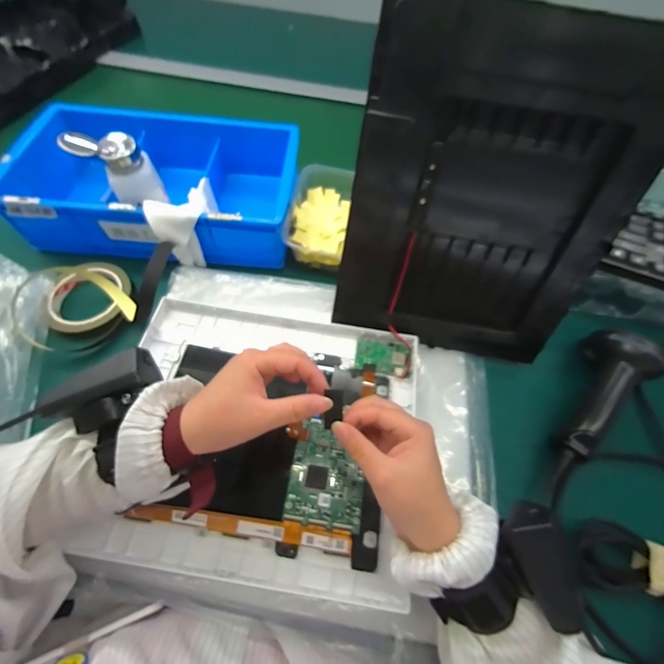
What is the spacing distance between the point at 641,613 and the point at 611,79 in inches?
17.02

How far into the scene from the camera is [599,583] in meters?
0.293

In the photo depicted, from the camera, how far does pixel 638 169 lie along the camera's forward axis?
0.881ft

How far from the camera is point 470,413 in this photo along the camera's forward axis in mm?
361

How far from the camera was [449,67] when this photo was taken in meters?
0.235

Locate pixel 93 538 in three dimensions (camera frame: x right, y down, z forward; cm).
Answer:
(-20.4, 17.7, 28.2)

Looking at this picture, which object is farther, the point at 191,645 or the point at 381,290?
the point at 381,290

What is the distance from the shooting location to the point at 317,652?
24.1cm

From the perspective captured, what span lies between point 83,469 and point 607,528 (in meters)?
0.443

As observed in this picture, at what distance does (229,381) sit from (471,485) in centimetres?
26.0

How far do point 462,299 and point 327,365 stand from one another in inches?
6.43

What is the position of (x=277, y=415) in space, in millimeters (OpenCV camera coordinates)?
(-37, 57, 222)

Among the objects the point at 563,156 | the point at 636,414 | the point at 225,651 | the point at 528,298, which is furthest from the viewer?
the point at 636,414

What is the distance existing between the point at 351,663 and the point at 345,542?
76mm

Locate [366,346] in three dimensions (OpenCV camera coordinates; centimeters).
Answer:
(4.0, 1.7, 38.3)

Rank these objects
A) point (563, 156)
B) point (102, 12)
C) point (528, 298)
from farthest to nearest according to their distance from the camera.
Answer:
point (102, 12) → point (528, 298) → point (563, 156)

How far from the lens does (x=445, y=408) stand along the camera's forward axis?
0.364m

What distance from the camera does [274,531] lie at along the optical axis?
28.9 centimetres

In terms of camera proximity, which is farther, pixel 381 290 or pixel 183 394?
pixel 381 290

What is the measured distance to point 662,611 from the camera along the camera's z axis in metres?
0.283

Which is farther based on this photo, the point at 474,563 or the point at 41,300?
the point at 41,300

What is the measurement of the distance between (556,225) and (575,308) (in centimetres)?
19.8

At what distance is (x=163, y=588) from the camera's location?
272 mm
